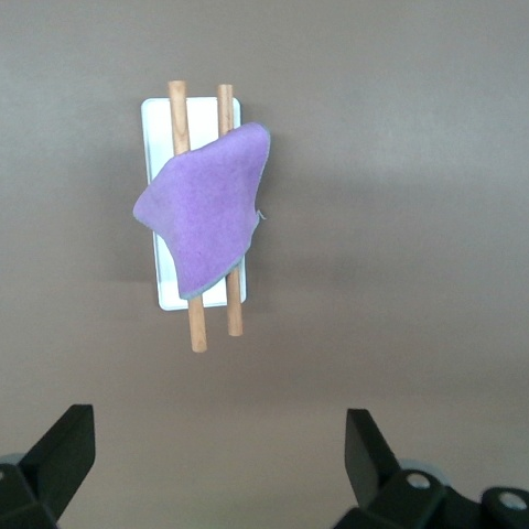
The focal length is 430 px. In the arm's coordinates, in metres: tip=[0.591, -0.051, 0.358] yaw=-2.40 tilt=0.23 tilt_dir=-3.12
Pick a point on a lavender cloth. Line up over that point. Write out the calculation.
Lavender cloth: at (196, 204)
Spot straight below the gripper: (192, 281)
Gap right in the image ≈ 0.007 m
Gap up in the image ≈ 0.068 m
Image right, in the arm's axes = (cos(yaw), sin(yaw)) = (cos(-2.40), sin(-2.40)) = (-0.737, -0.675)
Image up, in the arm's axes = (-sin(yaw), cos(yaw)) = (0.675, -0.737)
Move = gap right × image right + gap up × image up = 0.007 × (-0.737, -0.675) + 0.068 × (0.675, -0.737) = (0.041, -0.055) m
Target = tip + move = (0.591, -0.051) + (0.041, -0.055) = (0.632, -0.106) m
Distance to move = √(0.041² + (-0.055)²) = 0.069 m
Lined up to begin with (within 0.02 m)? 0.069 ≥ 0.02, so no
